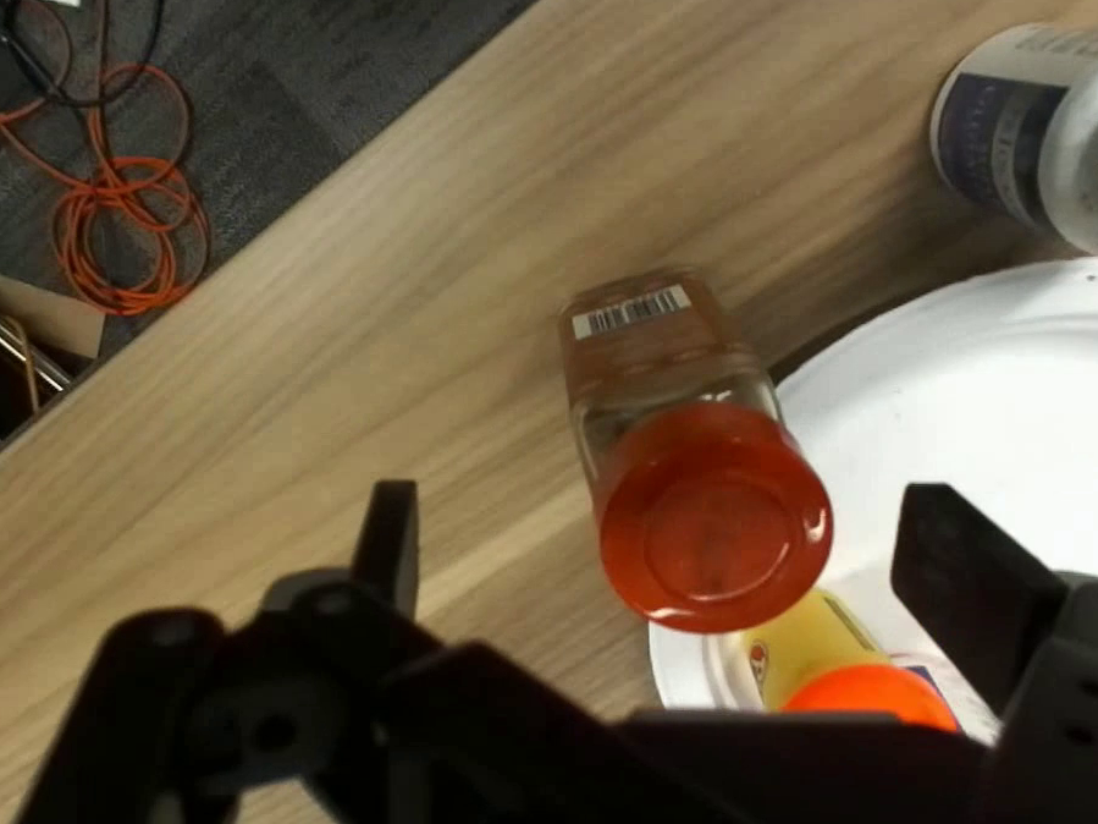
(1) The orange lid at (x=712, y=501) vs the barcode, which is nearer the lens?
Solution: the orange lid
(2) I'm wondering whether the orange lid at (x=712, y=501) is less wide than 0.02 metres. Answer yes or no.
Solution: no
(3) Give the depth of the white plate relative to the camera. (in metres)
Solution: 0.258 metres
